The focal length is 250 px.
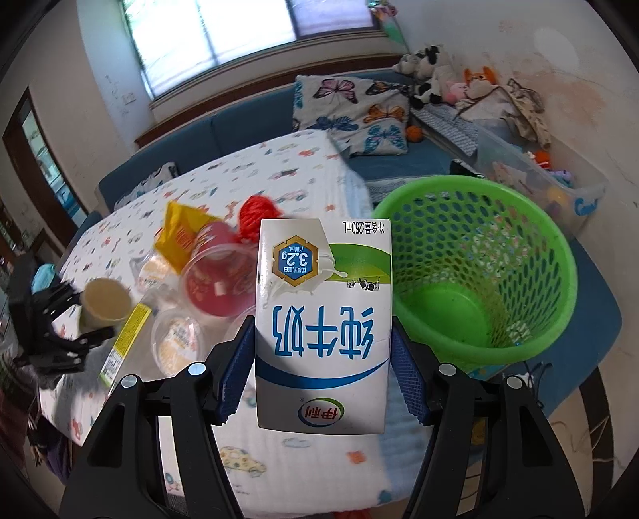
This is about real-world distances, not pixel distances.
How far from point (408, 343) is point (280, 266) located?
2.59 inches

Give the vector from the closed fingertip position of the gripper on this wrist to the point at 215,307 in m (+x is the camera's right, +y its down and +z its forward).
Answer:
(-0.108, 0.014, 0.099)

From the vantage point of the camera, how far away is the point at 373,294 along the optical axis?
10.7cm

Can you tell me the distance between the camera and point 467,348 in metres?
0.164

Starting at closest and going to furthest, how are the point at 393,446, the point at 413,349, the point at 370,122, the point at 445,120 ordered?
the point at 413,349
the point at 393,446
the point at 445,120
the point at 370,122

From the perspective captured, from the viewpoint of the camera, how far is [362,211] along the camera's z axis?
1.021 ft

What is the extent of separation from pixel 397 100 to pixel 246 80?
1228 millimetres

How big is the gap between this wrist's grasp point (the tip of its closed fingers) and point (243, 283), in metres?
0.136

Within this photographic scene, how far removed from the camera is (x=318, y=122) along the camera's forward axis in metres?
1.064

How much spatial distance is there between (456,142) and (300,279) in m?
1.003

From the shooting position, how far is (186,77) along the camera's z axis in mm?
1417

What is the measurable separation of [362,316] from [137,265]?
1.078 ft

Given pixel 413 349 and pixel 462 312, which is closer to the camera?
pixel 413 349

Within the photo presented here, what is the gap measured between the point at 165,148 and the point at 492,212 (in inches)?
62.58

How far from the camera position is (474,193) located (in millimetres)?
306

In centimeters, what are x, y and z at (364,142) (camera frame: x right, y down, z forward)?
(19.0, -51.9, 101.3)

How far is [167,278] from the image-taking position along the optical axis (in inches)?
9.52

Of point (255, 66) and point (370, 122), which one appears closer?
point (370, 122)

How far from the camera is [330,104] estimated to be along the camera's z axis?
1021mm

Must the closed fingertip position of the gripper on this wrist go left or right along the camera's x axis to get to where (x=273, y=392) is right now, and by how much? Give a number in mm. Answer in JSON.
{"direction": "left", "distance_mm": 23}

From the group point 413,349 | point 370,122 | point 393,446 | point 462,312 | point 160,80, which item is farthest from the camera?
point 160,80

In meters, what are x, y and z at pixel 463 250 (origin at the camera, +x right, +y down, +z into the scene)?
(0.247, -0.012, 0.379)

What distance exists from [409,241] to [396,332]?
0.292m

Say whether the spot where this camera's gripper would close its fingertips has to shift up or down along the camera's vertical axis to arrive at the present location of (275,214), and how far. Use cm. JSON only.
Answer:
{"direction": "up", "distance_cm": 8.1}

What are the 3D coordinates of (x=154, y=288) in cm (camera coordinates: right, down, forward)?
(-19.0, 3.5, 23.2)

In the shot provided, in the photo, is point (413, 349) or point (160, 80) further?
point (160, 80)

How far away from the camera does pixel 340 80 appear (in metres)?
0.981
